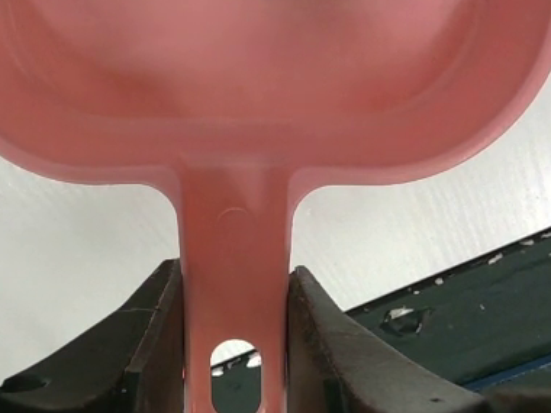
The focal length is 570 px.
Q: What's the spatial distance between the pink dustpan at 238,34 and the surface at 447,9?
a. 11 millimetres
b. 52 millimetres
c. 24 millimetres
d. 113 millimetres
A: b. 52 millimetres
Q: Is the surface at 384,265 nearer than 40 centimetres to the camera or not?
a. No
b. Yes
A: b. Yes
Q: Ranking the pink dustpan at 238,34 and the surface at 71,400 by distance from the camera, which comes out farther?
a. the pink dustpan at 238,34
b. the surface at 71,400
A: a. the pink dustpan at 238,34
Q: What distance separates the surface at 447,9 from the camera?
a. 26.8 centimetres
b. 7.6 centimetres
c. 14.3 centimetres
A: c. 14.3 centimetres
